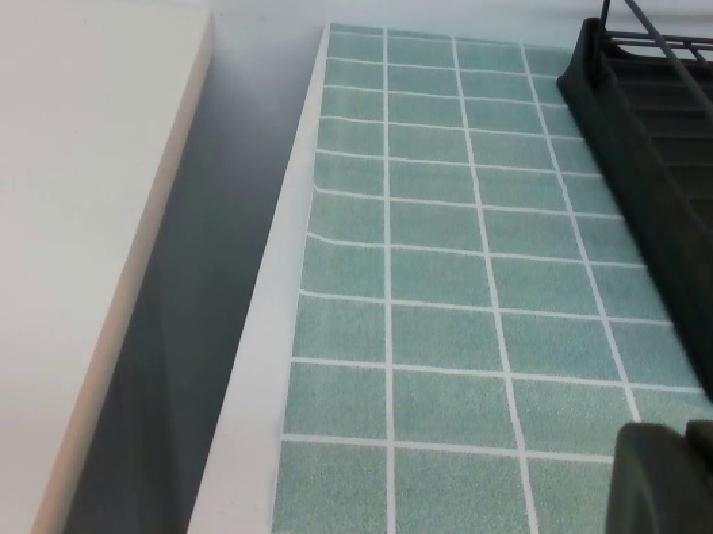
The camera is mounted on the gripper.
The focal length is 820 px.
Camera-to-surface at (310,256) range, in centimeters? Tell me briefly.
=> Around 38.8 centimetres.
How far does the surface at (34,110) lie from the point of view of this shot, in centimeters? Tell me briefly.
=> Close to 49.3 centimetres.
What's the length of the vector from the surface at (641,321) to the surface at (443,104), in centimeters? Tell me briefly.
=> I'd say 22.1 centimetres.
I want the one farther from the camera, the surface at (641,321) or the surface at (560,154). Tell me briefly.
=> The more distant is the surface at (560,154).
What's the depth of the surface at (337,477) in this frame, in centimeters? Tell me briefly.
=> Approximately 28.6 centimetres.
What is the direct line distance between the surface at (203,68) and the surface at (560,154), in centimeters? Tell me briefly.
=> I'd say 26.6 centimetres.
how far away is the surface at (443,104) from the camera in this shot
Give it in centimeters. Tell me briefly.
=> Its depth is about 53.6 centimetres.
